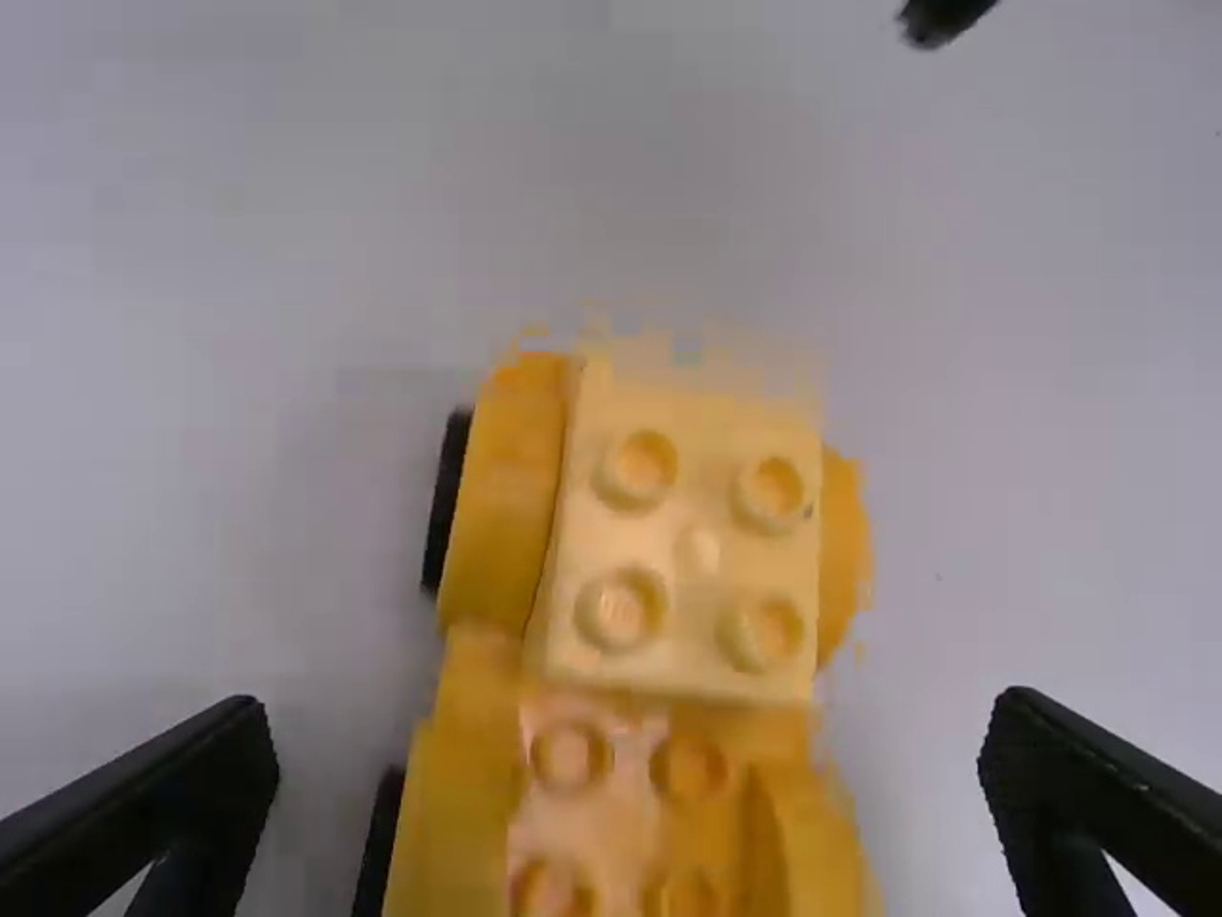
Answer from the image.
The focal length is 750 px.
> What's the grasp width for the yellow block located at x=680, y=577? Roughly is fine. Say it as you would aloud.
Three centimetres.
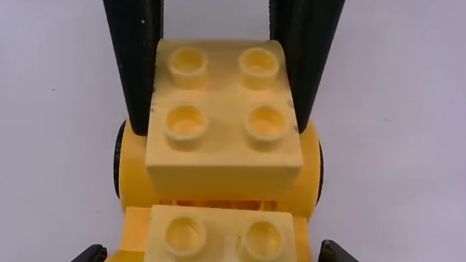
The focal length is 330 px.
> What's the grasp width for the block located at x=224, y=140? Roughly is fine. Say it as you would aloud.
Three centimetres.
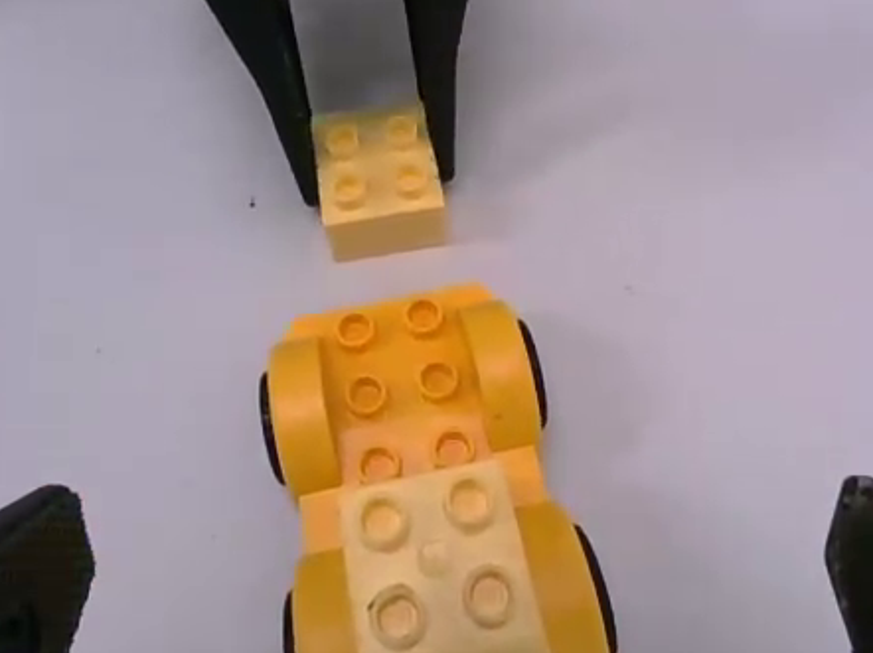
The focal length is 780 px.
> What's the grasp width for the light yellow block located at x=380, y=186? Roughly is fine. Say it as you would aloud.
Three centimetres.
